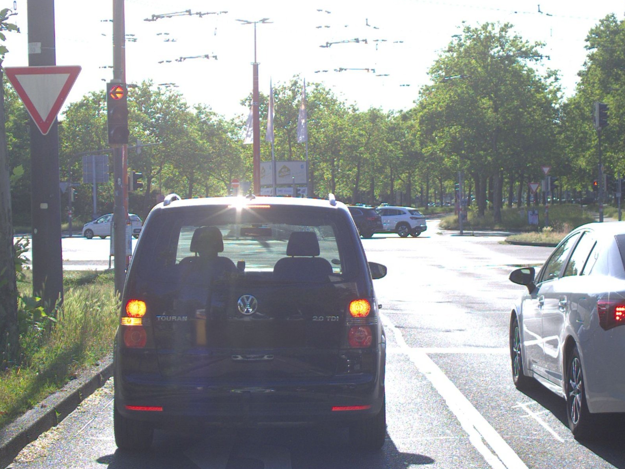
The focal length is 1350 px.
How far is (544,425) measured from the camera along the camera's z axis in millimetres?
9919

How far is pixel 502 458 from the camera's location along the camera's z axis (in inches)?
333

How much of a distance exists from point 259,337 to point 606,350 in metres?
2.23

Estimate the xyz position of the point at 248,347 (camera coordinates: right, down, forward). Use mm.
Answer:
(-384, 666, 8042)

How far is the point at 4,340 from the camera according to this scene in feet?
38.8

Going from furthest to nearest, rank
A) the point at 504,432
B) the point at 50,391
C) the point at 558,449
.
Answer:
the point at 50,391
the point at 504,432
the point at 558,449

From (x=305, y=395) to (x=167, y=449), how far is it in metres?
0.96

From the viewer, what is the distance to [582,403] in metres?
9.28

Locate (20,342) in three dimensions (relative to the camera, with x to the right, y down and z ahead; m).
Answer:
(-2.58, 0.95, 11.90)

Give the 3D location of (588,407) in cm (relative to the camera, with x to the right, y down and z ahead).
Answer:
(184, 114, 903)

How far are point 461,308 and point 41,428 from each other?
14.0m

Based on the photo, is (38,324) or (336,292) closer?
(336,292)

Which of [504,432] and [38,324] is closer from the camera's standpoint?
[504,432]

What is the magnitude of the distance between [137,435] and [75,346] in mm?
4886

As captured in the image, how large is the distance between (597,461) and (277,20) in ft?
239

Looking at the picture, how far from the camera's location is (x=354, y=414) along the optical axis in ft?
26.2

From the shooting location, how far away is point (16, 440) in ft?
27.4

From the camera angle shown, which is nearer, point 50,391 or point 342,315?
point 342,315

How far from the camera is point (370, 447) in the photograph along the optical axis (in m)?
8.44

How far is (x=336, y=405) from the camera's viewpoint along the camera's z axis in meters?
7.91

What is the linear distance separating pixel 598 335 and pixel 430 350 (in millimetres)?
6368

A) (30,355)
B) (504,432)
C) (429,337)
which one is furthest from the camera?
(429,337)

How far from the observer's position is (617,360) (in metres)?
8.41
